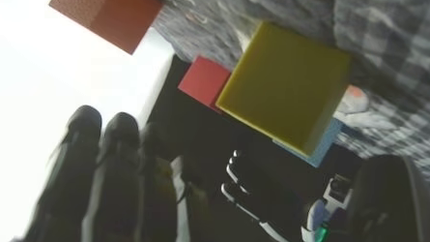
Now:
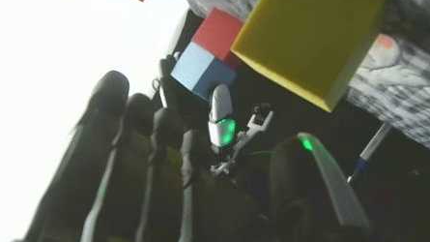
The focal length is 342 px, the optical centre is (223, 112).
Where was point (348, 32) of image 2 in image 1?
[319, 91]
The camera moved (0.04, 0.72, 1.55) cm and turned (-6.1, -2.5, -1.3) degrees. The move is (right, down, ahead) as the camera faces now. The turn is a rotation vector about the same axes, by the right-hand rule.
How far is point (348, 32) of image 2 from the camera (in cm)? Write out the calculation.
In image 1: (319, 91)
Lens distortion: small
Corrected for the turn = (319, 91) rotated by (6.1, 2.5, 1.3) degrees = (337, 56)
Parallax in y = 56 − 32 = 24 px
Pixels from centre = 56 − 112 = -56 px
Depth = (focal length × move down − pixels from centre × move ahead) / parallax = (342 × 0.72 − (-56) × 1.55) / 24 = (246.24 − (-86.8)) / 24 = 333.04 / 24 = 13.9 cm
